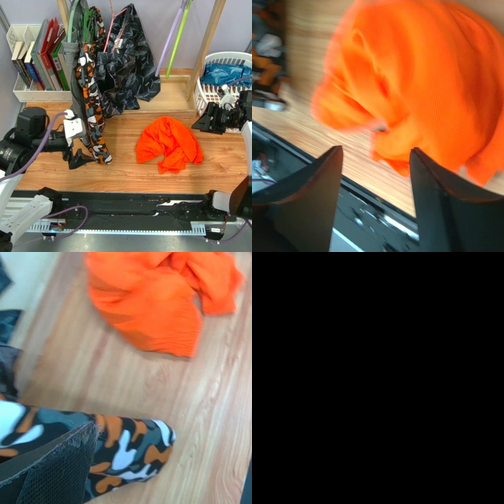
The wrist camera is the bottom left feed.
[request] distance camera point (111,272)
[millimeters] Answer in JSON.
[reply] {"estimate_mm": 495}
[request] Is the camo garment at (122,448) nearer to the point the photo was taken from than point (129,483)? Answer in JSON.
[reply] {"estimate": true}
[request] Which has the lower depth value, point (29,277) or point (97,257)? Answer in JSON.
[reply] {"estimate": "point (97,257)"}
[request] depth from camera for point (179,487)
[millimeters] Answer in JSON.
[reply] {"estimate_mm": 416}
